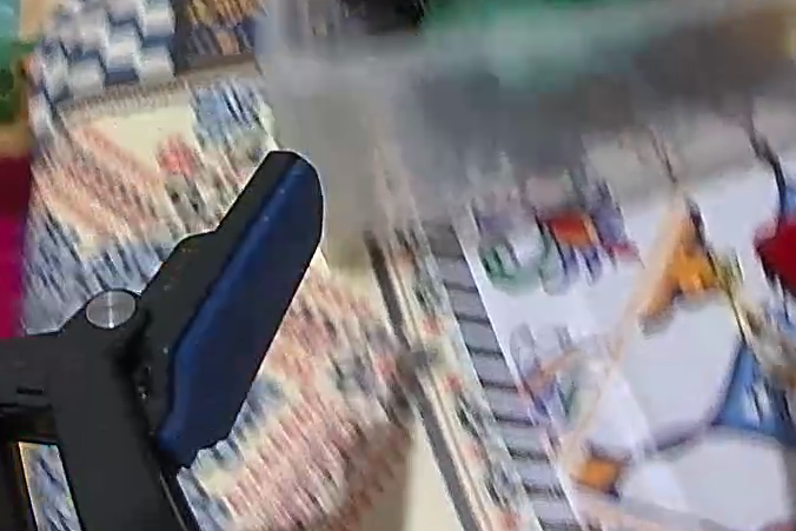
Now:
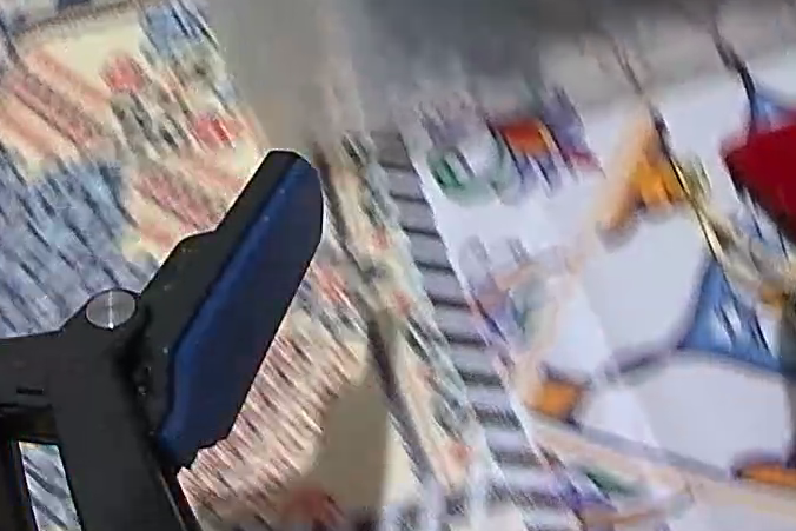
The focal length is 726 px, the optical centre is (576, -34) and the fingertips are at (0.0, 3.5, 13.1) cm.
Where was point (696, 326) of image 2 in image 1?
[728, 406]
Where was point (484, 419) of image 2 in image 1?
[532, 493]
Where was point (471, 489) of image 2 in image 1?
out of view
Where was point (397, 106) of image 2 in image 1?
[451, 203]
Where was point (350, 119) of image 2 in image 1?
[403, 210]
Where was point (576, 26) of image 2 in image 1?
[618, 122]
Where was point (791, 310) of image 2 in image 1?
out of view
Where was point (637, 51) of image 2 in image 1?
[674, 144]
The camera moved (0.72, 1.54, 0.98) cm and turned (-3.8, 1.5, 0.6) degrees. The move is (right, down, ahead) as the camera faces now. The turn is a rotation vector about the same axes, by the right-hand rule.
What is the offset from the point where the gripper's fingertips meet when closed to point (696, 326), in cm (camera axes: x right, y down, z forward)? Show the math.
Same point in image 1: (728, 406)
Lens distortion: too large to triangulate
Depth ≈ 15.7 cm
Right of the camera ≈ 2.9 cm
Down from the camera ≈ 8.6 cm
From the fingertips = (right, down, depth) − fingertips = (2.9, 8.6, 15.7) − (0.0, 3.5, 13.1) = (2.9, 5.1, 2.6) cm
Is that point where the fingertips would close? no
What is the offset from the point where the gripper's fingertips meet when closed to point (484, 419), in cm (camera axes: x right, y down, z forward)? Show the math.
Same point in image 1: (532, 493)
Lens distortion: too large to triangulate
Depth ≈ 13.6 cm
Right of the camera ≈ -2.0 cm
Down from the camera ≈ 10.0 cm
From the fingertips = (right, down, depth) − fingertips = (-2.0, 10.0, 13.6) − (0.0, 3.5, 13.1) = (-2.0, 6.5, 0.5) cm
Is that point where the fingertips would close? no
